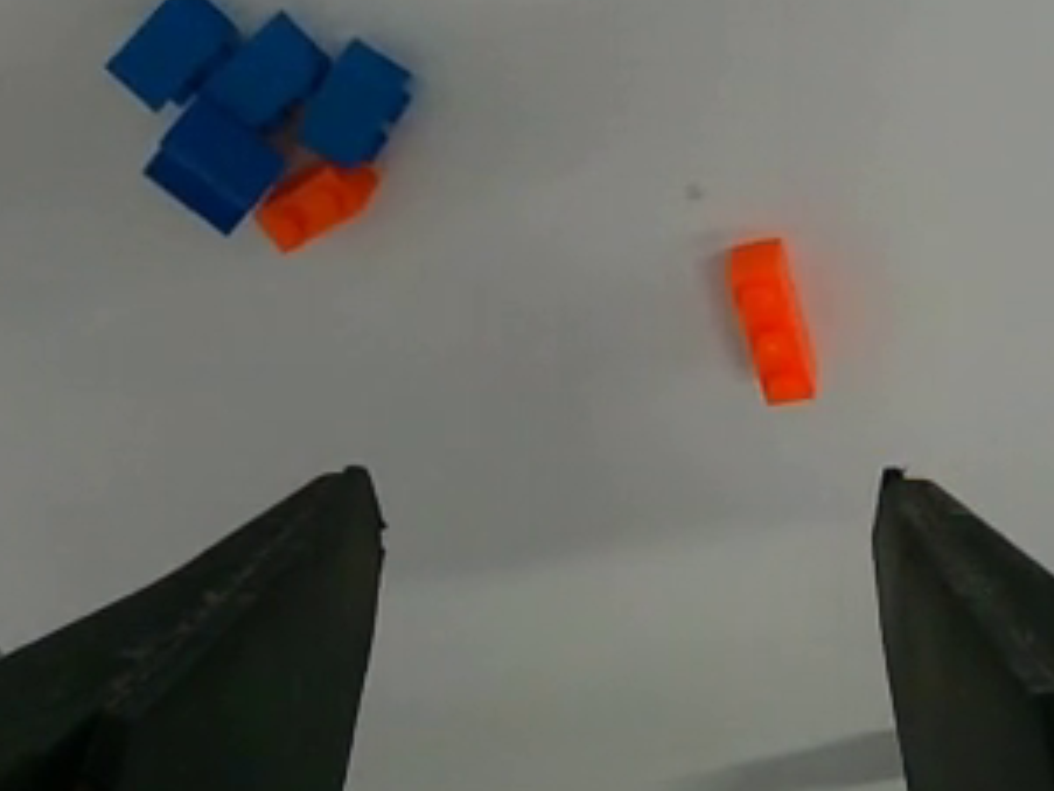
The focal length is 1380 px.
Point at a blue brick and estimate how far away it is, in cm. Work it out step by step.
Location: (190, 36)
Opposite edges: (135, 92), (219, 7)
Size in pixels = sqrt((219 - 135)**2 + (92 - 7)**2) = 120 px
True size ~ 1.7 cm
Distance from the camera = focal length * true size / size in pixels = 1380 * 1.7 / 120 = 19.6 cm
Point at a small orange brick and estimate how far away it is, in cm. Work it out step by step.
Location: (323, 197)
Opposite edges: (265, 229), (375, 168)
Size in pixels = sqrt((375 - 265)**2 + (229 - 168)**2) = 126 px
True size ~ 1.8 cm
Distance from the camera = focal length * true size / size in pixels = 1380 * 1.8 / 126 = 19.7 cm
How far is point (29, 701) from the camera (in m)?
0.086
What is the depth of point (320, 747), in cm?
13.0
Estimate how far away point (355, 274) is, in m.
0.218
